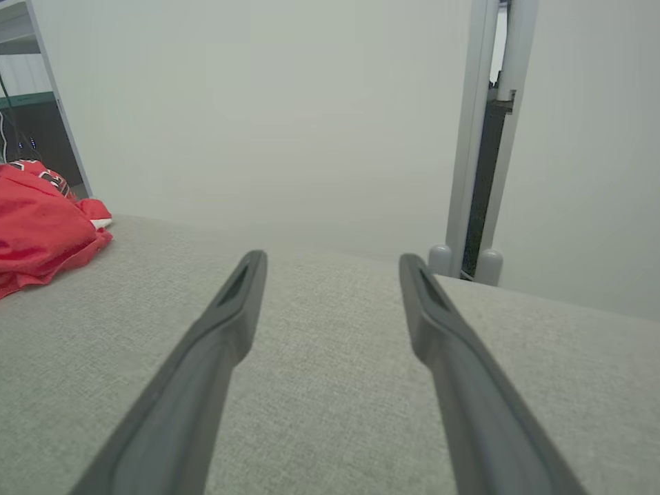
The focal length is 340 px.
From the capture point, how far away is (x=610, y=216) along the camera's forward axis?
19.26 inches

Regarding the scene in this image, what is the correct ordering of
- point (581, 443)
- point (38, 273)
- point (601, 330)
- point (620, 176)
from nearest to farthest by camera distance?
point (581, 443) → point (601, 330) → point (38, 273) → point (620, 176)

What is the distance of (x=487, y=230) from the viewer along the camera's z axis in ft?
1.897

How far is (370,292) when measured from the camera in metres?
0.286

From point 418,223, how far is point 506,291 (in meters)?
0.347

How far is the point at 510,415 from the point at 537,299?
0.247 m

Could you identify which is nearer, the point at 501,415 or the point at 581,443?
the point at 501,415

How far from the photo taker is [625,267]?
0.499 metres

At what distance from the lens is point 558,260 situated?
0.541 m

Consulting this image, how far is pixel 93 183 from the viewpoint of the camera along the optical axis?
0.969 m

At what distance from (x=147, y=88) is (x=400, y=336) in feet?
2.673

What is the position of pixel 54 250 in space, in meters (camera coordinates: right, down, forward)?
(-0.260, 0.003, 0.320)

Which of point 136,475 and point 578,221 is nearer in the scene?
point 136,475

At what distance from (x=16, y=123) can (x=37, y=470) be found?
2.100 meters

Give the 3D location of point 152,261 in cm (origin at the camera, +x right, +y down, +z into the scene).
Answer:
(-18.7, 1.5, 35.9)

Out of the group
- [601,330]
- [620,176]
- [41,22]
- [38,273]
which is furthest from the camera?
[41,22]

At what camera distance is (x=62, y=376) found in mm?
207

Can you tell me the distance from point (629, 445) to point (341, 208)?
0.570 metres

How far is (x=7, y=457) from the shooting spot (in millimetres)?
157

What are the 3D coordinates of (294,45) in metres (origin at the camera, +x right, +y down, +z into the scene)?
(-0.061, -0.347, 0.604)

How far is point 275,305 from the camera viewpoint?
0.888 ft

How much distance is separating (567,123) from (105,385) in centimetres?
61.2
